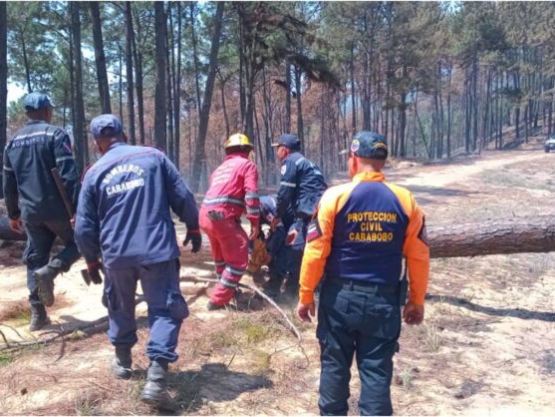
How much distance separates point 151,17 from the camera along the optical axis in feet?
88.9

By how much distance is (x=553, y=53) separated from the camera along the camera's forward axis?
3706 cm

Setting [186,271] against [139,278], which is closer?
[139,278]

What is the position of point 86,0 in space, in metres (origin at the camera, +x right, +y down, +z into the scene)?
(-8.54, -9.28, 22.20)

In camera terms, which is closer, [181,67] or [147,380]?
[147,380]

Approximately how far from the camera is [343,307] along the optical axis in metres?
2.84

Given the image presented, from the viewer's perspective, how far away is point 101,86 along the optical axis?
1266 cm

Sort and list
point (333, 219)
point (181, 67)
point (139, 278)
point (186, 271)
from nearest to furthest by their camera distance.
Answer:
point (333, 219), point (139, 278), point (186, 271), point (181, 67)

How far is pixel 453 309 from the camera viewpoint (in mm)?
5829

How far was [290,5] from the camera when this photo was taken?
2951 cm

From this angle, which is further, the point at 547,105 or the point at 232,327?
the point at 547,105

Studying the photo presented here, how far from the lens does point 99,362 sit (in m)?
3.89

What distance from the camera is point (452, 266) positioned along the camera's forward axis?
778 centimetres

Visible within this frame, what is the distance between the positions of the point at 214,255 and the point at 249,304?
2.12 feet

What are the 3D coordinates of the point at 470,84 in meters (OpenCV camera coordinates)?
(20.74, -13.34, 55.14)

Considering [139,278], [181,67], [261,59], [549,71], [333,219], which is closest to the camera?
[333,219]

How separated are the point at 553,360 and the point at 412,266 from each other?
105 inches

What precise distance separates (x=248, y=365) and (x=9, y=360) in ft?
6.09

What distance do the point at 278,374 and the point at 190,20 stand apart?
91.3ft

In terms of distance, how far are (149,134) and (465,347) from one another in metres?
49.1

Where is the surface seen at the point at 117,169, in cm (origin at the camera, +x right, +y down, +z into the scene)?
(-109, -27, 338)

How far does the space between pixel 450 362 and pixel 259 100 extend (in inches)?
1529

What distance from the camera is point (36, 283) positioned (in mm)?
4297
